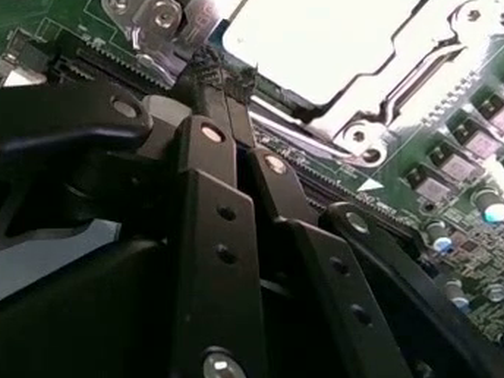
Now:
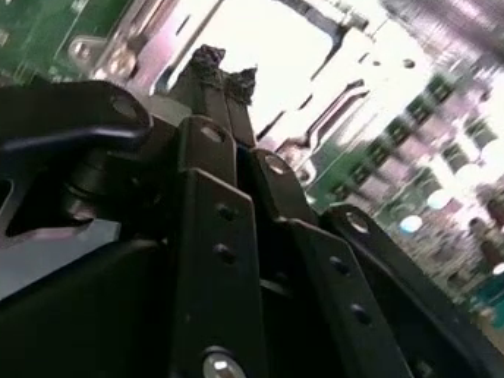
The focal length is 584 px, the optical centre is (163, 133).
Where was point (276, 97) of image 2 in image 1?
[347, 60]
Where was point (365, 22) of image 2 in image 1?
out of view
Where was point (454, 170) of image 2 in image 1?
out of view
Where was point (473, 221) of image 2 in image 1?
out of view
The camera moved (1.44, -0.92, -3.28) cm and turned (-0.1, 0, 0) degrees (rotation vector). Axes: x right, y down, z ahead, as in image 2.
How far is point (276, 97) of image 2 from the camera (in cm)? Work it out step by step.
In image 1: (347, 60)
Lens distortion: small
Corrected for the turn = (347, 60) rotated by (0.1, 0, 0) degrees = (347, 59)
Parallax in x = 347 - 276 = 71 px
Pixels from centre = 347 - 163 = 184 px
Depth = (focal length × move right - pixels from centre × move ahead) / parallax = (584 × 1.44 - 184 × (-3.28)) / 71 = (840.96 - (-603.52)) / 71 = 1444.48 / 71 = 20.3 cm
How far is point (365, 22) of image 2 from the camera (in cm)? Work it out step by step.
In image 1: out of view, so can't triangulate
Depth by eye ≈ 18.5 cm
